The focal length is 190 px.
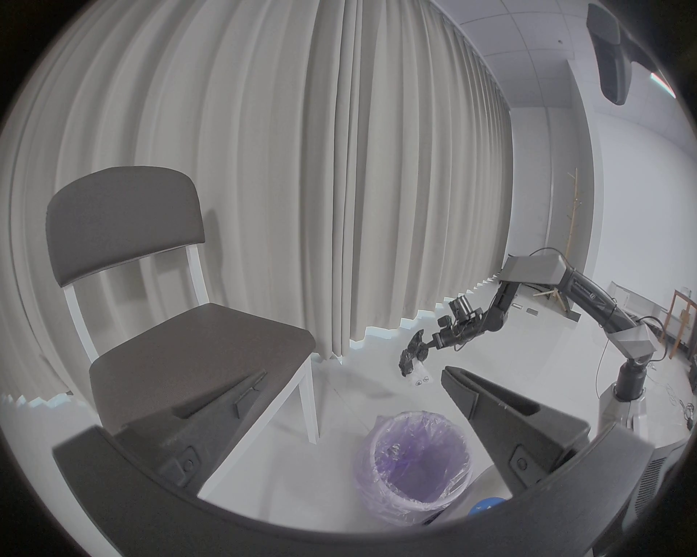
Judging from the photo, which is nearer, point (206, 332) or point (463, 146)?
point (206, 332)

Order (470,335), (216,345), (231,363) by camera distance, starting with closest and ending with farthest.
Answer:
1. (231,363)
2. (216,345)
3. (470,335)

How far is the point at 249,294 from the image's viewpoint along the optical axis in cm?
60.2

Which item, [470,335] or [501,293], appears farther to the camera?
[470,335]

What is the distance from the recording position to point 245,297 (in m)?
0.582

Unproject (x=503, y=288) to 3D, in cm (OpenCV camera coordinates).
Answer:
(37.2, 2.1, 36.8)

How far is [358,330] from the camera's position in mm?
979

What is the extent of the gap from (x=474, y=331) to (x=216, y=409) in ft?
1.824

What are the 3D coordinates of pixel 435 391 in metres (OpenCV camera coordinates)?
(0.380, 0.485, 0.690)

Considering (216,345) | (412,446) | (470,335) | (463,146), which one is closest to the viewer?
(216,345)

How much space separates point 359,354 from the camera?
93.8 centimetres

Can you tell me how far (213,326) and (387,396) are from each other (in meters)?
0.678

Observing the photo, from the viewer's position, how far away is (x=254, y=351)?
29.2 cm

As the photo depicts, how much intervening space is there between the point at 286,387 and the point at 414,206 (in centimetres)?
94.7

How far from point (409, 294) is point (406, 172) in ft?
2.364

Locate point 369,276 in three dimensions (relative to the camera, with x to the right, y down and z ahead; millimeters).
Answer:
(105, -16, 914)

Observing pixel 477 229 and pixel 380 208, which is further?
pixel 477 229

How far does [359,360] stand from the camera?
892 mm

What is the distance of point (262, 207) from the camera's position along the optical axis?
566 millimetres

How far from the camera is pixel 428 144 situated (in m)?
0.866

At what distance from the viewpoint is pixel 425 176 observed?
927 mm

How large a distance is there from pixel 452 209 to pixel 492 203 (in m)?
0.994

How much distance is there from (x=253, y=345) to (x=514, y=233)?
3.442m
